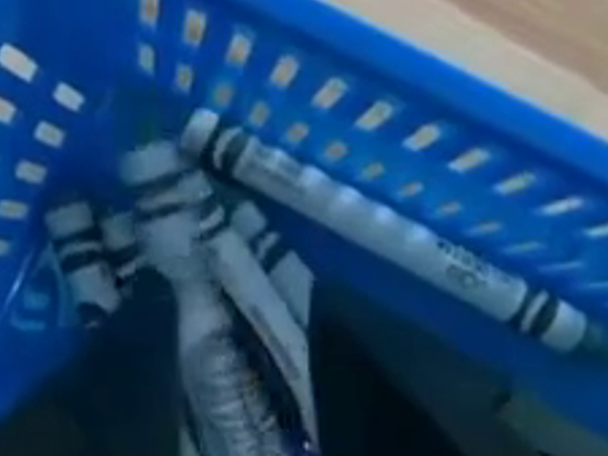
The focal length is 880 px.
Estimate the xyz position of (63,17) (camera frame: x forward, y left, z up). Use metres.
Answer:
(0.119, 0.034, 0.030)

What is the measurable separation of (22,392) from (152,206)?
0.140 feet

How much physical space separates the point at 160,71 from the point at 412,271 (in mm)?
57

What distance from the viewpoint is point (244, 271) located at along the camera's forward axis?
5.92 inches

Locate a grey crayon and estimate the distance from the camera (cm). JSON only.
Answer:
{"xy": [222, 349], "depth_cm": 15.1}

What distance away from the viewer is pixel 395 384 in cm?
7.8

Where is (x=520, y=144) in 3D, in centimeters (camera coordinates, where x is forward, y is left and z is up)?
(11.3, -2.6, 1.1)

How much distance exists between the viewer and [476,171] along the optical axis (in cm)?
12.8

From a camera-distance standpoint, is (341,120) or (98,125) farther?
(98,125)

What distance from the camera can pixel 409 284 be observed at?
0.163 metres

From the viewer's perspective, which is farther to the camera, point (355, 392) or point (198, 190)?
point (198, 190)

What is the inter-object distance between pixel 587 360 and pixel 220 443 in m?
0.068

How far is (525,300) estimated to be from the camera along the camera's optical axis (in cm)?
16.1

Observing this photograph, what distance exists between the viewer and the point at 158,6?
117mm

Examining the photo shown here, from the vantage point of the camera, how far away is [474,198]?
13.9 centimetres

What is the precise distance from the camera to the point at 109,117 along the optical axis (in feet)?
0.496

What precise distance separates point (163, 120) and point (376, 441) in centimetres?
8.5

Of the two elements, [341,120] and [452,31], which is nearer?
[341,120]
